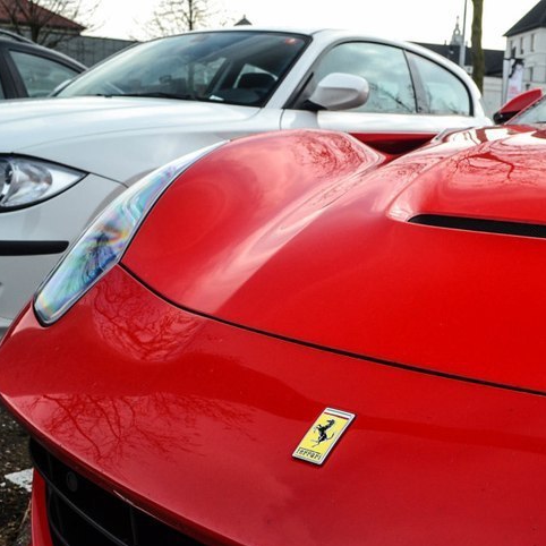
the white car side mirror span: 0.7 feet.
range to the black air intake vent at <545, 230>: 7.6 feet.
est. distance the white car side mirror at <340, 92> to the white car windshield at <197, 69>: 2.6 feet.
